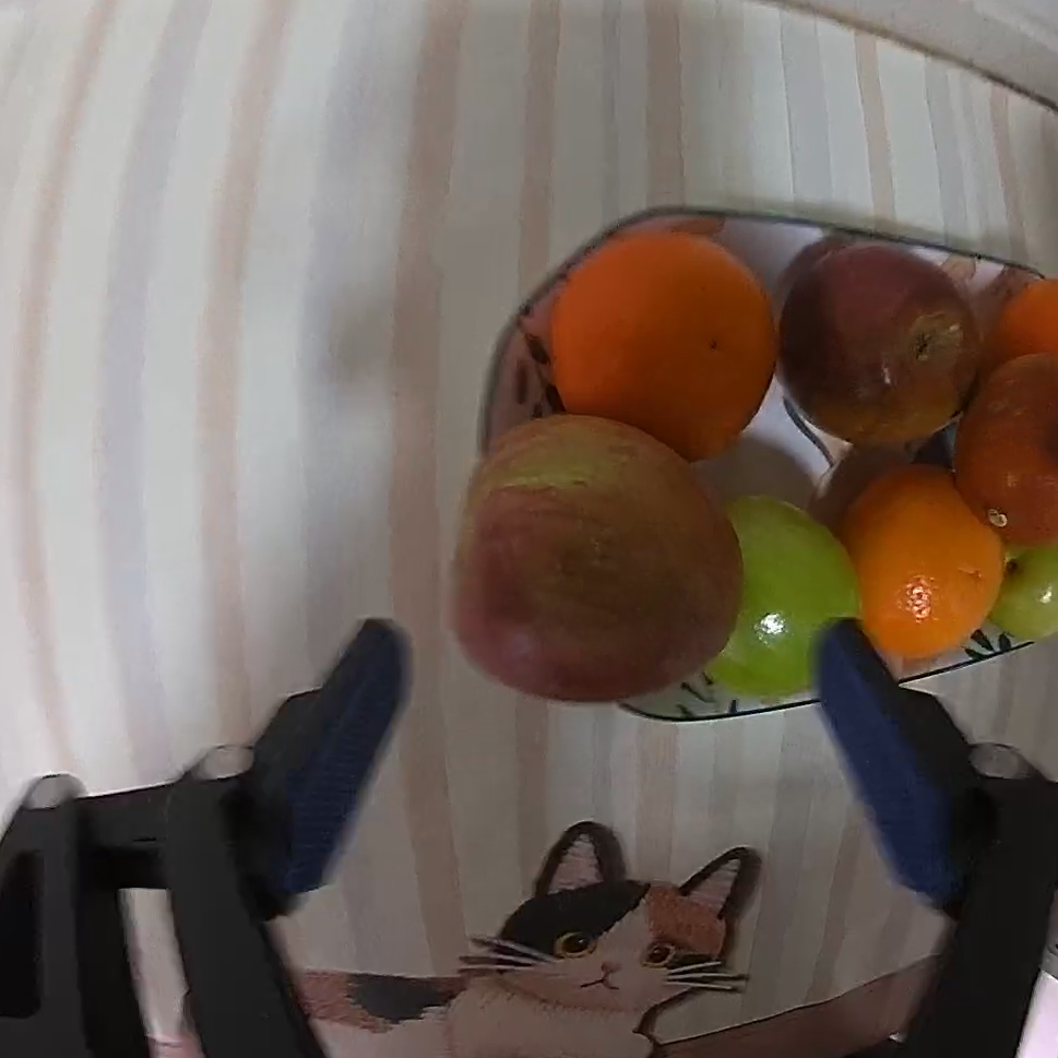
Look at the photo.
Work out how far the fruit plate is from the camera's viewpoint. I'd say 223 mm.
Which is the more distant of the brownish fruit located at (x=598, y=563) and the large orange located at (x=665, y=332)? The large orange sits farther back.
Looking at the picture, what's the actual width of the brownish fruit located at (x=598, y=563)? I'd estimate 61 mm.
